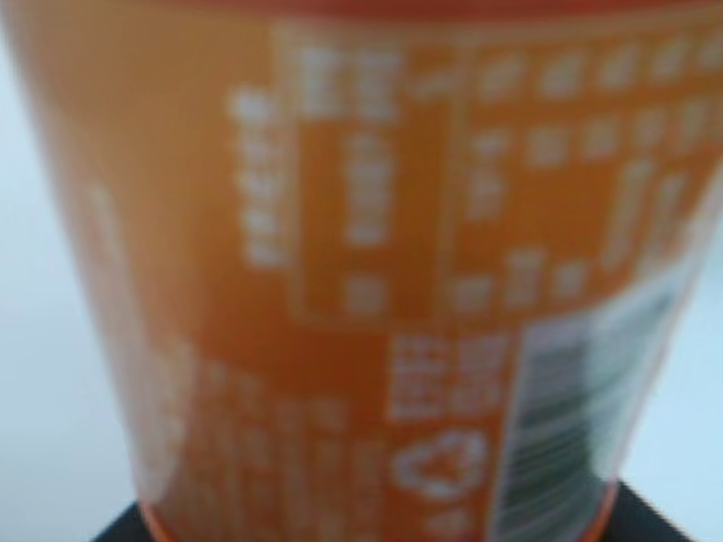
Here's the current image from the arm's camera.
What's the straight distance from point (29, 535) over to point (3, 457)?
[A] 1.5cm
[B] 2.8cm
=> [B] 2.8cm
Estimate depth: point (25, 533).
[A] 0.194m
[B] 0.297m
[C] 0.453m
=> [A] 0.194m
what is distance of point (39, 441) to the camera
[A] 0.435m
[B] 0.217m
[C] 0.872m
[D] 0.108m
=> [B] 0.217m
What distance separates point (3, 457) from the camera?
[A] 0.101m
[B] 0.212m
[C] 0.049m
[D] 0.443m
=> [B] 0.212m
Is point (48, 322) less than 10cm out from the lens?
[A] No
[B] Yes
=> [A] No
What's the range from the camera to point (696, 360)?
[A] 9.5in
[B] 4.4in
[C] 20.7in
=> [A] 9.5in
